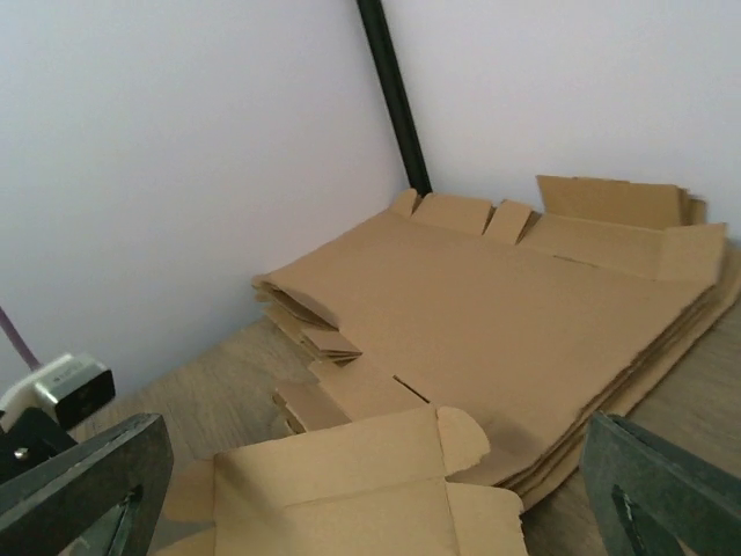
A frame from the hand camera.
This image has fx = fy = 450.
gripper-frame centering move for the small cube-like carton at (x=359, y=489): left: 1 centimeter / down: 19 centimeters
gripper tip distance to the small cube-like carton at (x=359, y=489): 24 centimeters
